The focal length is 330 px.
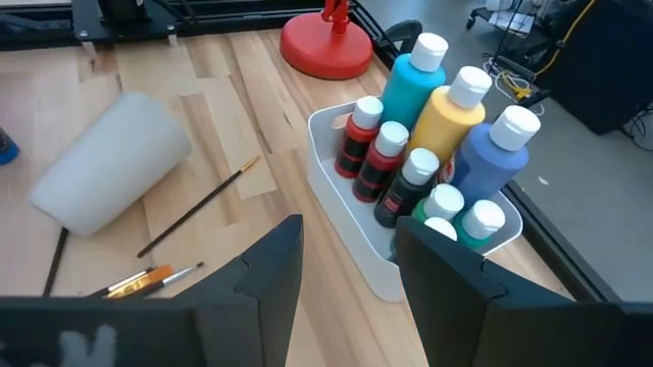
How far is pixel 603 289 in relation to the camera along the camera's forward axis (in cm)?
34.6

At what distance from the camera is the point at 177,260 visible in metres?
0.30

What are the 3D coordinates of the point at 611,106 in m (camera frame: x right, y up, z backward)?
(1.646, 0.451, -1.865)

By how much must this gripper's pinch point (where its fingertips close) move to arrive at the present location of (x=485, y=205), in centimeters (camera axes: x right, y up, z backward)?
(12.1, 0.2, -15.9)

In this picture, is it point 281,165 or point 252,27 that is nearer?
point 281,165

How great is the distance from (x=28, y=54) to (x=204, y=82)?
222mm

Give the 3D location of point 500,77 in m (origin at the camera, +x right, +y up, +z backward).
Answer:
(1.147, 0.698, -2.126)

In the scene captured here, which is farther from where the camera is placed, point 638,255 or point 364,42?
point 638,255

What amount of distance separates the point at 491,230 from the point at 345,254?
0.455 ft

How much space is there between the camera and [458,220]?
283mm

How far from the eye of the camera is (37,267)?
0.28 m

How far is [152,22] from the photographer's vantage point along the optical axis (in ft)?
1.52

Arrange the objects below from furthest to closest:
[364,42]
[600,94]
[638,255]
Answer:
[600,94] → [638,255] → [364,42]

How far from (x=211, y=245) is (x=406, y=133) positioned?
0.21 metres

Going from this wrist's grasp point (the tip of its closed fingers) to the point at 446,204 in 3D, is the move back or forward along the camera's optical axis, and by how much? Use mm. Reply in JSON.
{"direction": "forward", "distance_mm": 154}

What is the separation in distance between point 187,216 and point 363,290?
0.19 meters

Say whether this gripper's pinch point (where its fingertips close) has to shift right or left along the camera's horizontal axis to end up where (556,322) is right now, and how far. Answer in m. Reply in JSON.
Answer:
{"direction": "right", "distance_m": 0.020}

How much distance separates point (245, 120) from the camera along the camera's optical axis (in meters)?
0.42

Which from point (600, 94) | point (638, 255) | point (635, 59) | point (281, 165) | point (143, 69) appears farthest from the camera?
point (600, 94)

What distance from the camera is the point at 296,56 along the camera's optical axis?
1.594ft

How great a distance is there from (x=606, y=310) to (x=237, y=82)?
1.565 ft

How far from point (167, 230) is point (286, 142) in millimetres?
170

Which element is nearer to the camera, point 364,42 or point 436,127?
point 436,127

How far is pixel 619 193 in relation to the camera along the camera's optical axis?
1.70 m

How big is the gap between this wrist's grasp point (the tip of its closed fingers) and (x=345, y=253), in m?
0.23

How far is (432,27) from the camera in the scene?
7.884ft

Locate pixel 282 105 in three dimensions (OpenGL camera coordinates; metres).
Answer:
(-0.056, 0.108, -0.448)
